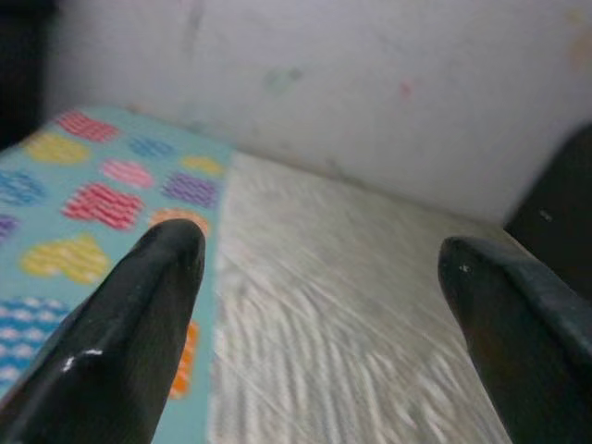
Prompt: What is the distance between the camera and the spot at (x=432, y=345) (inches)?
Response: 29.7 inches

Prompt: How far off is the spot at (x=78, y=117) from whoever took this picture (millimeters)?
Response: 1011 millimeters

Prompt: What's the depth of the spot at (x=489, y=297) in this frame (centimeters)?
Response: 7.9 centimeters

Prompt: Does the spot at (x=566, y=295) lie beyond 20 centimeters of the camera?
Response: No

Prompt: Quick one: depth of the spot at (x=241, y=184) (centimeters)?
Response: 107.5 centimeters

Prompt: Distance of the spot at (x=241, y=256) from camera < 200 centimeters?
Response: Yes

